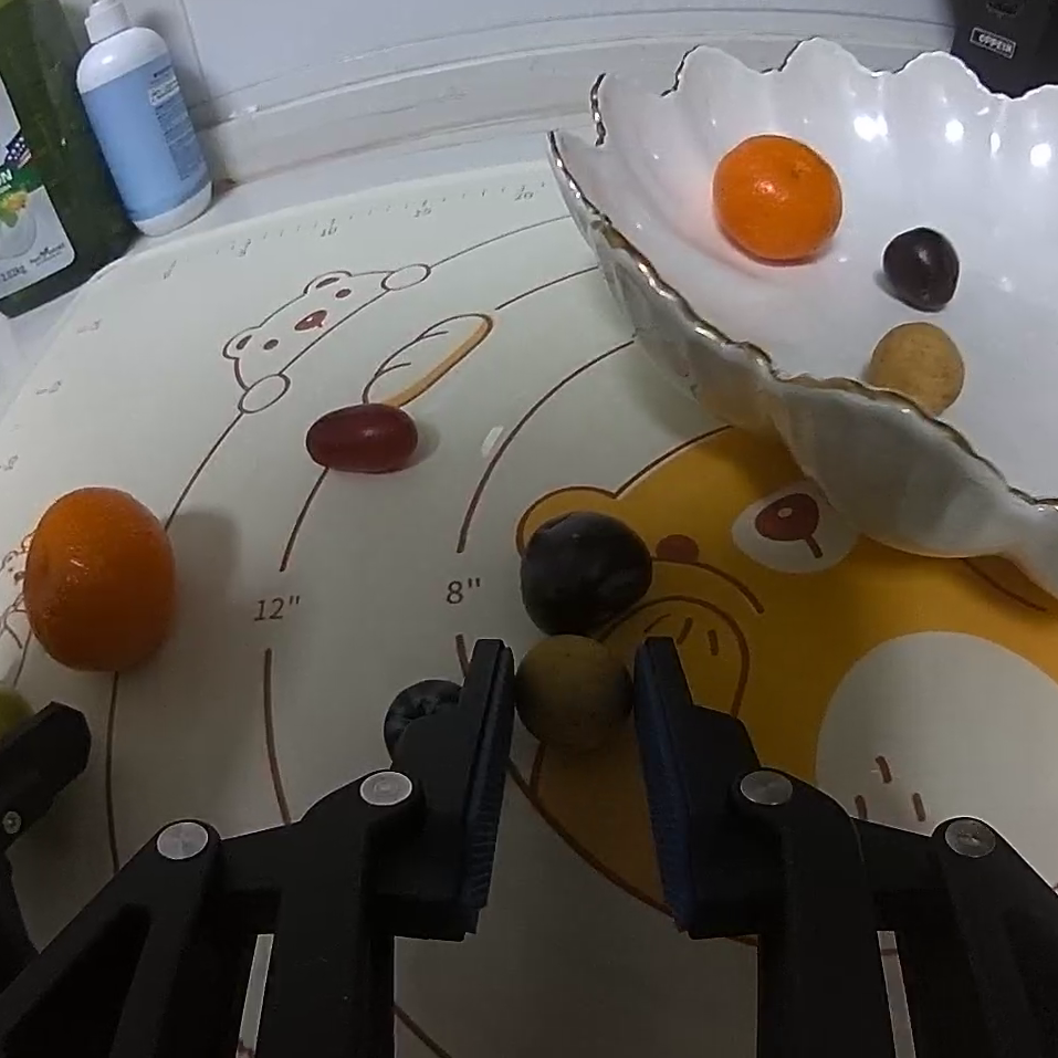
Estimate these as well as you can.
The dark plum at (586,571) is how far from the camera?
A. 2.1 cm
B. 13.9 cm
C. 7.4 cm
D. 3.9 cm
B

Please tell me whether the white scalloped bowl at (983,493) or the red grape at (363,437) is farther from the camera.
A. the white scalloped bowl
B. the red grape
B

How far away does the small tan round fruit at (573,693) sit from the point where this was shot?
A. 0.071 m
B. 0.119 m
B

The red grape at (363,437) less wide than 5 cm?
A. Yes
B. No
A

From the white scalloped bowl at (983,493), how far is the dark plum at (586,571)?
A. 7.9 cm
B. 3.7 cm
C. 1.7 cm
A

